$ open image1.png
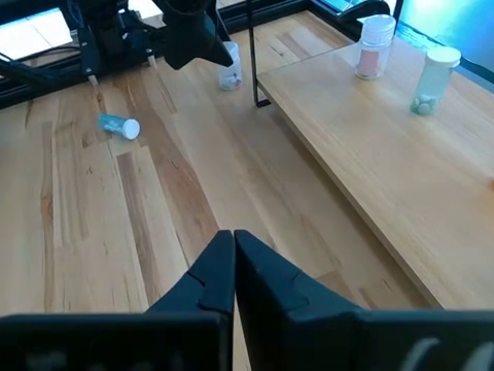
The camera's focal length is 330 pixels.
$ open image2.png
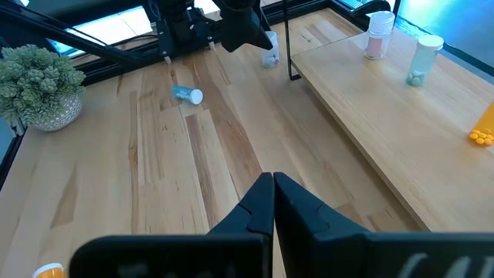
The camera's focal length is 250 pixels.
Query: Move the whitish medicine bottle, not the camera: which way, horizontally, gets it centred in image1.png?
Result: Left.
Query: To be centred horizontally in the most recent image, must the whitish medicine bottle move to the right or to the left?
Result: Left.
